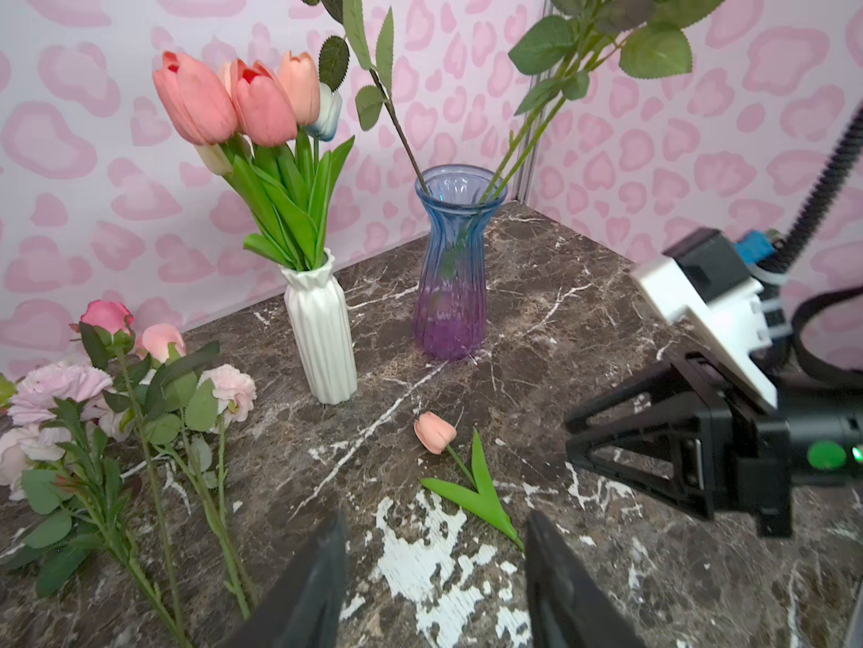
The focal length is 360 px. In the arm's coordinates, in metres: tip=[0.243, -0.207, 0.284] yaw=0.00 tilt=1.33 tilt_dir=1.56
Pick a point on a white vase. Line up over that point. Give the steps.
White vase: pixel (314, 298)
Spot straight below the gripper: below the picture
Offset right in the picture: about -0.111 m
Offset up in the picture: about 0.242 m
Picture right, in the arm's axes = (cos(yaw), sin(yaw)) = (cos(0.00), sin(0.00)) = (1.000, 0.000)
Picture up, in the arm's axes = (-sin(yaw), cos(yaw)) = (0.000, 1.000)
Move = offset right * picture right + offset up * picture up = -0.111 * (1.000, 0.000) + 0.242 * (0.000, 1.000) = (-0.111, 0.242) m
Goal = tip + move = (0.243, -0.207) + (-0.111, 0.242) = (0.132, 0.035) m
Length of the move = sqrt((-0.111)^2 + 0.242^2) = 0.266 m
Lined up already (within 0.02 m)? 0.266 >= 0.02, so no
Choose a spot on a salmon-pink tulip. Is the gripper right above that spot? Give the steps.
Salmon-pink tulip: pixel (189, 86)
Spot straight below the gripper: below the picture
Offset right in the picture: about -0.139 m
Offset up in the picture: about 0.196 m
Picture right, in the arm's axes = (cos(yaw), sin(yaw)) = (cos(0.00), sin(0.00)) = (1.000, 0.000)
Picture up, in the arm's axes = (-sin(yaw), cos(yaw)) = (0.000, 1.000)
Move = offset right * picture right + offset up * picture up = -0.139 * (1.000, 0.000) + 0.196 * (0.000, 1.000) = (-0.139, 0.196) m
Goal = tip + move = (0.243, -0.207) + (-0.139, 0.196) = (0.104, -0.011) m
Length of the move = sqrt((-0.139)^2 + 0.196^2) = 0.240 m
Lined up (within 0.02 m)? 0.240 >= 0.02, so no
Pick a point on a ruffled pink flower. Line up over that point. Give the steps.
Ruffled pink flower: pixel (232, 383)
Spot straight below the gripper: below the picture
Offset right in the picture: about -0.227 m
Offset up in the picture: about 0.240 m
Picture right, in the arm's axes = (cos(yaw), sin(yaw)) = (cos(0.00), sin(0.00)) = (1.000, 0.000)
Picture up, in the arm's axes = (-sin(yaw), cos(yaw)) = (0.000, 1.000)
Move = offset right * picture right + offset up * picture up = -0.227 * (1.000, 0.000) + 0.240 * (0.000, 1.000) = (-0.227, 0.240) m
Goal = tip + move = (0.243, -0.207) + (-0.227, 0.240) = (0.016, 0.033) m
Length of the move = sqrt((-0.227)^2 + 0.240^2) = 0.330 m
Lined up already (within 0.02 m)? 0.330 >= 0.02, so no
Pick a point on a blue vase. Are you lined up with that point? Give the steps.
Blue vase: pixel (451, 293)
Spot straight below the gripper: below the picture
Offset right in the picture: about 0.028 m
Offset up in the picture: about 0.319 m
Picture right, in the arm's axes = (cos(yaw), sin(yaw)) = (cos(0.00), sin(0.00)) = (1.000, 0.000)
Picture up, in the arm's axes = (-sin(yaw), cos(yaw)) = (0.000, 1.000)
Move = offset right * picture right + offset up * picture up = 0.028 * (1.000, 0.000) + 0.319 * (0.000, 1.000) = (0.028, 0.319) m
Goal = tip + move = (0.243, -0.207) + (0.028, 0.319) = (0.271, 0.112) m
Length of the move = sqrt(0.028^2 + 0.319^2) = 0.320 m
Lined up (within 0.02 m)? 0.320 >= 0.02, so no
